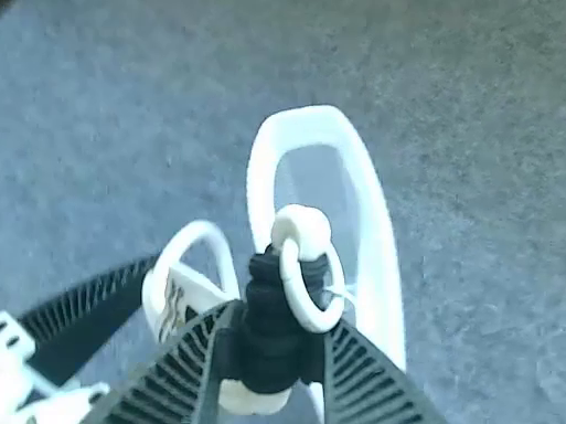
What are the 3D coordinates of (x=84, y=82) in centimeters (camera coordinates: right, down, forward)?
(-19.4, -12.7, 49.9)

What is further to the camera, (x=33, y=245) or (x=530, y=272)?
(x=33, y=245)

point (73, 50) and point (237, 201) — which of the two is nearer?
point (237, 201)

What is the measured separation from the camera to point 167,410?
0.092 meters

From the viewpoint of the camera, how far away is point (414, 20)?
44.4 cm

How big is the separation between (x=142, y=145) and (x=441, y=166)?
260 mm

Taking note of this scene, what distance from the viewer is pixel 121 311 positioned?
0.208m

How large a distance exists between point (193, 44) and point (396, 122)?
21.6 cm

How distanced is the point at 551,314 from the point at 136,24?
0.458m

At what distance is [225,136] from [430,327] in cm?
23.3

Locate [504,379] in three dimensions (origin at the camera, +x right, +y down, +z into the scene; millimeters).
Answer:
(142, 107, 314)

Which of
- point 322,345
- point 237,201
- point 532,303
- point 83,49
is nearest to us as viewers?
point 322,345

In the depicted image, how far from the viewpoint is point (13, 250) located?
43.8cm

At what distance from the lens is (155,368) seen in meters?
0.104

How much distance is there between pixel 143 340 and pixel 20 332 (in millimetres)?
201

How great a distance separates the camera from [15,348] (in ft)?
0.584

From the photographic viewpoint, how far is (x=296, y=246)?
0.122 m

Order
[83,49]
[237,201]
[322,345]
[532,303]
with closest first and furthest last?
[322,345] → [532,303] → [237,201] → [83,49]

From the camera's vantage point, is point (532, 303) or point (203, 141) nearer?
point (532, 303)

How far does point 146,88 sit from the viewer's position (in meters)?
0.479

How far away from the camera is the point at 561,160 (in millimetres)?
364

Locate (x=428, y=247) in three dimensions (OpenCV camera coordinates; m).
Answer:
(0.106, 0.026, 0.359)

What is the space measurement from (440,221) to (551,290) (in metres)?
0.086
